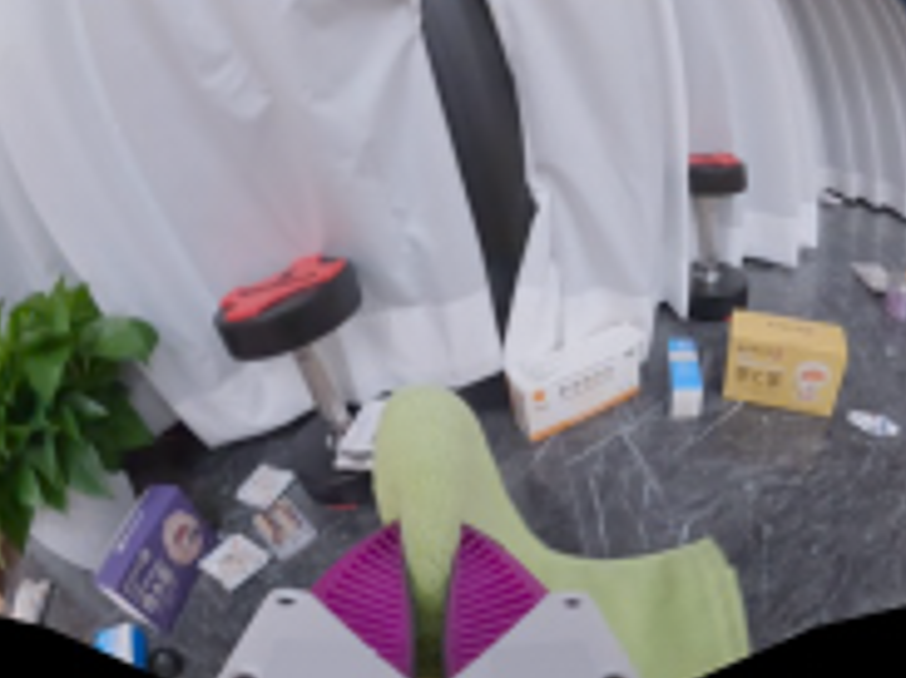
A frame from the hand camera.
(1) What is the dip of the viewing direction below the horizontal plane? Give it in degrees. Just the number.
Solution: 28
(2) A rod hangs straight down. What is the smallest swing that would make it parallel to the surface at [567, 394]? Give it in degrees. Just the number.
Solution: 3
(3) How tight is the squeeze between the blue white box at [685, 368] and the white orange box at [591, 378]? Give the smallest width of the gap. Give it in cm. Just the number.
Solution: 4.3
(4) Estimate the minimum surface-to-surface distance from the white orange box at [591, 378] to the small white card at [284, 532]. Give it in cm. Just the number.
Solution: 27.6
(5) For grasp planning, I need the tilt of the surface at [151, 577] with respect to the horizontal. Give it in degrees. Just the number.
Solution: 87
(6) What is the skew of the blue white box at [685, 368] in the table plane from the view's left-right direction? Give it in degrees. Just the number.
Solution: 62
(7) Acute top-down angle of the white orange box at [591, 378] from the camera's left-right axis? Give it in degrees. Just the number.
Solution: 17
